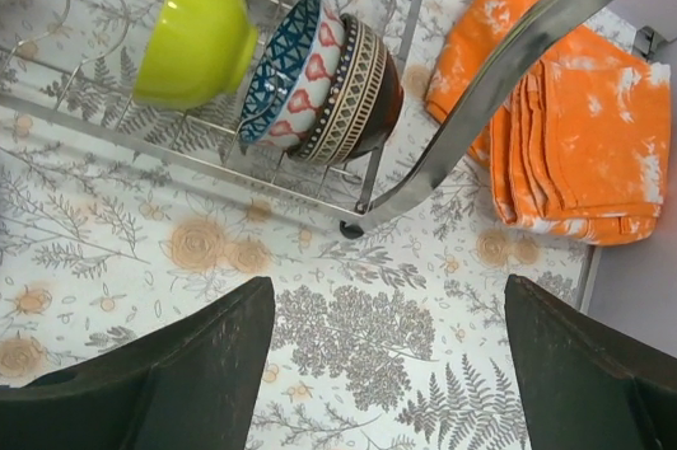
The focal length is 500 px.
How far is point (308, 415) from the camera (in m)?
0.41
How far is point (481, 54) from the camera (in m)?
0.51
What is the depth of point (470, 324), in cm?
48.3
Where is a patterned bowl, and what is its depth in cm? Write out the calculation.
Pixel: (286, 93)
Edge pixels: (264, 143), (326, 5)
Size in pixels = √((326 - 264)² + (143 - 5)²) = 151 px
True size ≈ 9.9 cm
Distance = focal length × true size / size in pixels = 500 × 9.9 / 151 = 32.8 cm
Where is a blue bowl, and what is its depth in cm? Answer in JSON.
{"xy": [281, 64], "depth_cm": 32.4}
